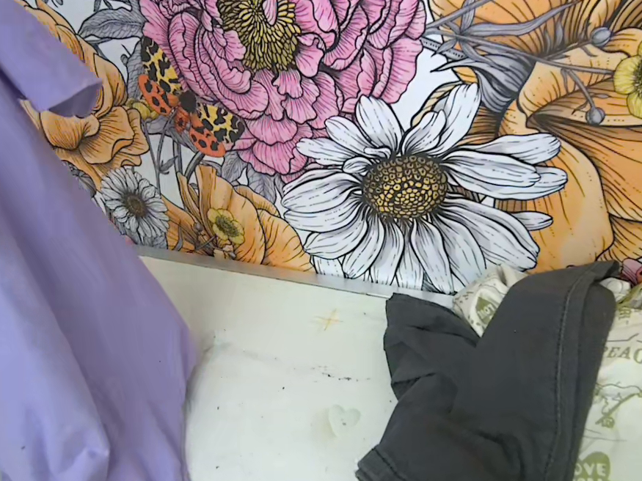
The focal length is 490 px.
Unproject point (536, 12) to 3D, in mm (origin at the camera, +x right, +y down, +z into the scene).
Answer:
(184, -181, 418)

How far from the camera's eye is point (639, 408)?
0.32m

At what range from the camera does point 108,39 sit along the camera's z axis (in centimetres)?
63.4

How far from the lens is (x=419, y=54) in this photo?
0.48 meters

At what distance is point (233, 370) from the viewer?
564 millimetres

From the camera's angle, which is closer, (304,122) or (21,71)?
(21,71)

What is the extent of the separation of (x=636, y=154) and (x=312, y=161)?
1.111 feet

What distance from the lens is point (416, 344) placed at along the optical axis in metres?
0.45

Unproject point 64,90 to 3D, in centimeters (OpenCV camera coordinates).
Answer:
(-18.3, -10.0, 36.5)

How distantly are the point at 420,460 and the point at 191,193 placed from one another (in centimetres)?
53.0

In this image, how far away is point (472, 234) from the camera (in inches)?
22.14

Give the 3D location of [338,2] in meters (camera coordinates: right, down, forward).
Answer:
(0.018, -0.215, 0.486)

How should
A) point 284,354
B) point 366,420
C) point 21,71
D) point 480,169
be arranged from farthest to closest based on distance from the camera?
1. point 284,354
2. point 480,169
3. point 366,420
4. point 21,71

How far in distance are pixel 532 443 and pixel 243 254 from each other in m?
0.51

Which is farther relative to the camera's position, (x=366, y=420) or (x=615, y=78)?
(x=366, y=420)

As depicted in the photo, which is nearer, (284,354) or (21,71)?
(21,71)

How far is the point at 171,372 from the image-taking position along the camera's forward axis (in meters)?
0.51

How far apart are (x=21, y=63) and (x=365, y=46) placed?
0.30 m

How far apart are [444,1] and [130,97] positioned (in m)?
0.43

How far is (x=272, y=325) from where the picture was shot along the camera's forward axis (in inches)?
24.04

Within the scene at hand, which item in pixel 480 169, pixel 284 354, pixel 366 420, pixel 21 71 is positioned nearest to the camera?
pixel 21 71

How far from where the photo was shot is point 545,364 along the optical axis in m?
0.37

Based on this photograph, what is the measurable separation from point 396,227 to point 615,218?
23.5cm
